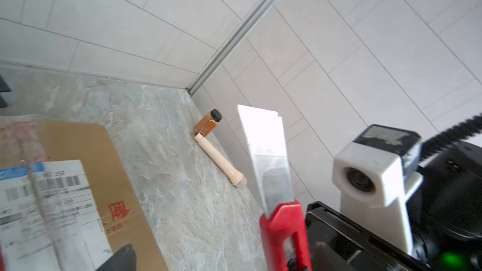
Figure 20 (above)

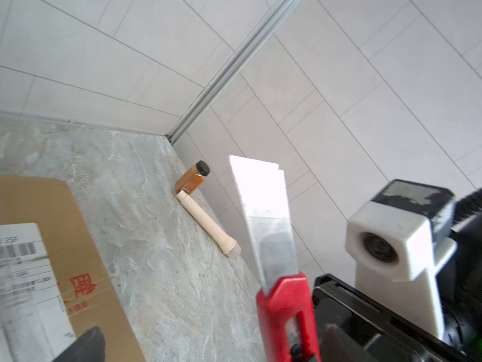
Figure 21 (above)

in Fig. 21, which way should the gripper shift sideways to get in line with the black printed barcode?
Left
